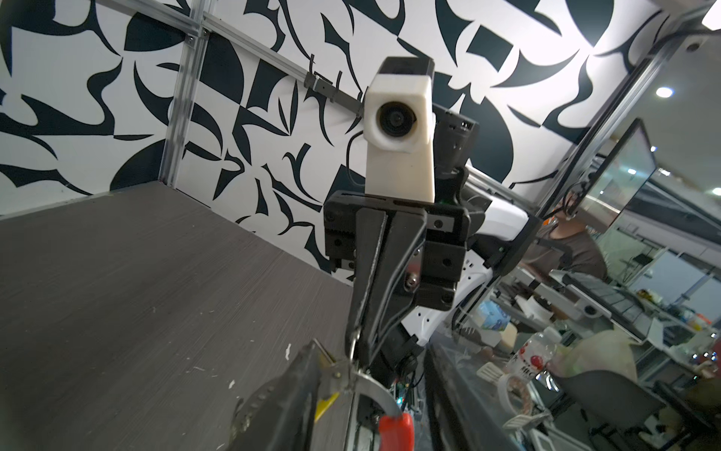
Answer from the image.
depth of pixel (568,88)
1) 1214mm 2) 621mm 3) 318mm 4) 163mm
2

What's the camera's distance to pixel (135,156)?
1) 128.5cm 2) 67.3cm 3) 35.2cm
2

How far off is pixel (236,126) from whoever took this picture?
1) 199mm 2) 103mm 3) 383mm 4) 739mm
4

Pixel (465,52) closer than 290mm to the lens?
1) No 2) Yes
1

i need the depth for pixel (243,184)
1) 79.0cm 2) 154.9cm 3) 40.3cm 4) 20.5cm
1

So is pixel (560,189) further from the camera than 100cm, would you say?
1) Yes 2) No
2

